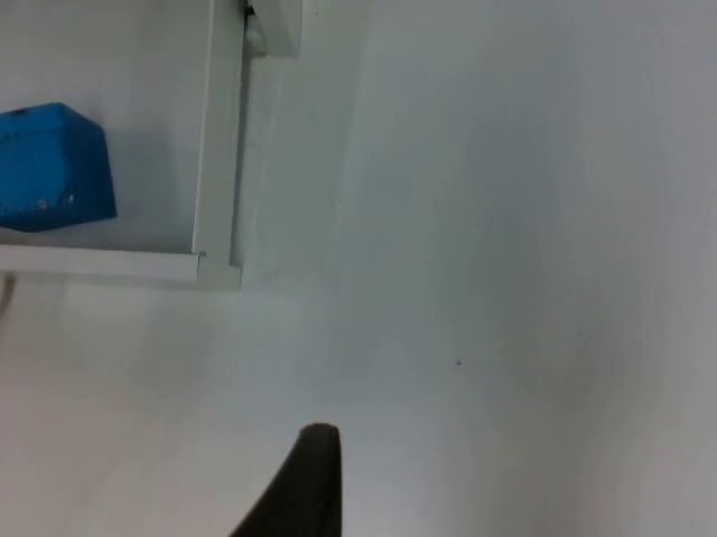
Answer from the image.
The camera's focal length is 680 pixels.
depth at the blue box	324 millimeters
